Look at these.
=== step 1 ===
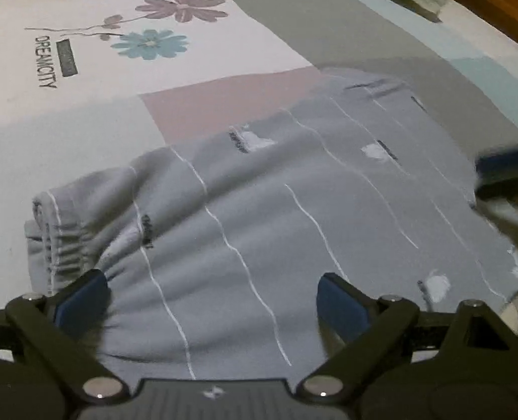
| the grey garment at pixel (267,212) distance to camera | 0.194 m |
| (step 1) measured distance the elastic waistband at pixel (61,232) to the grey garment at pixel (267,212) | 0.101 m |
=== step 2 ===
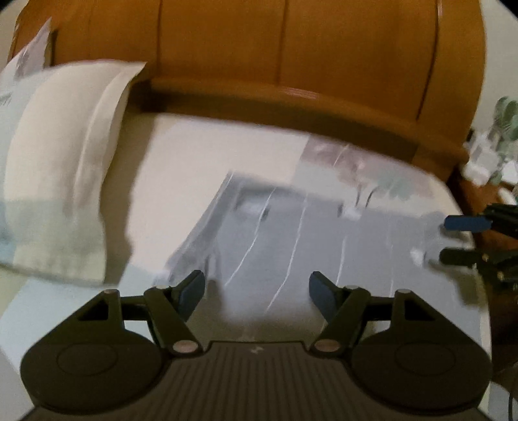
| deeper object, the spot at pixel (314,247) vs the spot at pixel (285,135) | the spot at pixel (285,135) |
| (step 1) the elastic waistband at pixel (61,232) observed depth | 0.141 m |
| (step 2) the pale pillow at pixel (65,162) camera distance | 0.167 m |
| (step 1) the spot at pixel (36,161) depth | 0.204 m |
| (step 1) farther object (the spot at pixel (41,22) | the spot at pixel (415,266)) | the spot at pixel (41,22) |
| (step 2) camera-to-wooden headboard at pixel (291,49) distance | 0.334 m |
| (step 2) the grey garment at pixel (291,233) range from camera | 0.207 m |
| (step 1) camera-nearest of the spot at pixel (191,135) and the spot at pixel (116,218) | the spot at pixel (116,218) |
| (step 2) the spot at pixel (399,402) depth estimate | 0.035 m |
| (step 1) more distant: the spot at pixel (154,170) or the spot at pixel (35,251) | the spot at pixel (154,170) |
